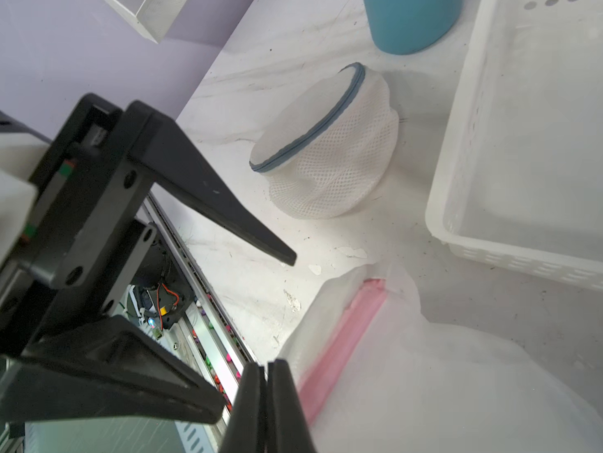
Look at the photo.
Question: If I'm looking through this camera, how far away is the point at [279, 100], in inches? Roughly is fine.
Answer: About 18 in.

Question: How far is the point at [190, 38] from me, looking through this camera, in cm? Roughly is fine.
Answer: Maybe 57 cm.

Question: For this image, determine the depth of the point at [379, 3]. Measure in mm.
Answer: Estimated at 315 mm.

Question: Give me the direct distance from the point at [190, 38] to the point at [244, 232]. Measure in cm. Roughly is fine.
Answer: 64 cm

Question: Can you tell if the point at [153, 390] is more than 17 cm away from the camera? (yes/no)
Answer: No

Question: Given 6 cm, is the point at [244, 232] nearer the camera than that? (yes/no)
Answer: No

